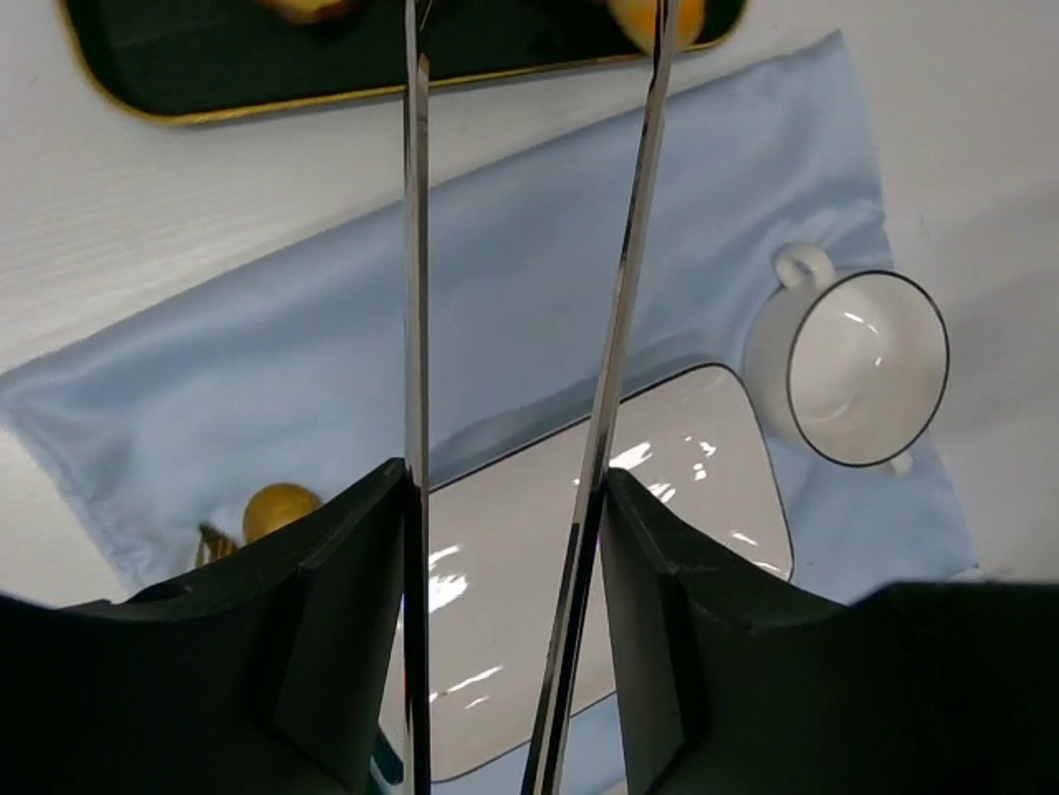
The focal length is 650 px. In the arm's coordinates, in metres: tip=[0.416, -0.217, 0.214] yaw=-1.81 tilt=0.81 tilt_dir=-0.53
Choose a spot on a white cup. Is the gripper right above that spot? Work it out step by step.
White cup: at (848, 348)
Going straight down, the gripper lands at: (411, 394)
Gap right in the picture ~ 0.255 m
Gap up in the picture ~ 0.022 m
Picture right, in the arm's axes = (cos(yaw), sin(yaw)) = (cos(-1.81), sin(-1.81)) = (-0.237, -0.972)
Picture up, in the arm's axes = (-sin(yaw), cos(yaw)) = (0.972, -0.237)
Move = gap right * picture right + gap up * picture up = 0.255 * (-0.237, -0.972) + 0.022 * (0.972, -0.237) = (-0.039, -0.253) m
Target = tip + move = (0.416, -0.217) + (-0.039, -0.253) = (0.377, -0.470) m
Distance to move = sqrt((-0.039)**2 + (-0.253)**2) = 0.256 m
Lined up (within 0.02 m)? 0.256 >= 0.02, so no
